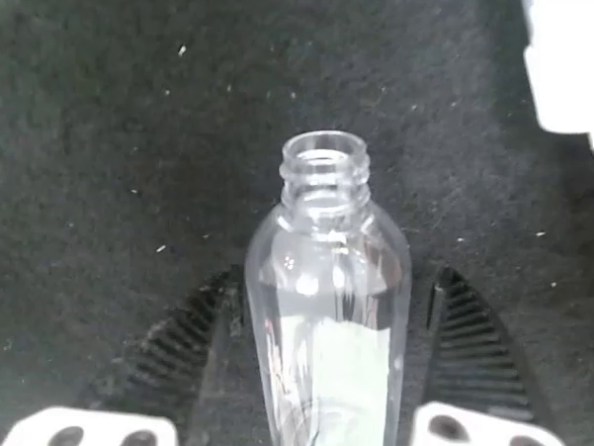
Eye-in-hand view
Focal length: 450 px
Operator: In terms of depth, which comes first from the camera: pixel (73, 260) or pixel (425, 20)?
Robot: pixel (425, 20)
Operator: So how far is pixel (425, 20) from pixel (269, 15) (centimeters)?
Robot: 3.5 centimetres
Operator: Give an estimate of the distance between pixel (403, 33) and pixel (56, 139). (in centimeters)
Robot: 9.3 centimetres
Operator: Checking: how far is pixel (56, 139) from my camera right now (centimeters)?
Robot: 12.0 centimetres
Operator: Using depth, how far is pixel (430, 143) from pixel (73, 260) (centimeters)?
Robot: 11.3 centimetres
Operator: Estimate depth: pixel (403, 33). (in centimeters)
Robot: 10.3 centimetres
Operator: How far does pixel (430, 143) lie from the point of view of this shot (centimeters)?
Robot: 11.6 centimetres
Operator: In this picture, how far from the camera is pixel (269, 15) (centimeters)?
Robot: 10.2 centimetres
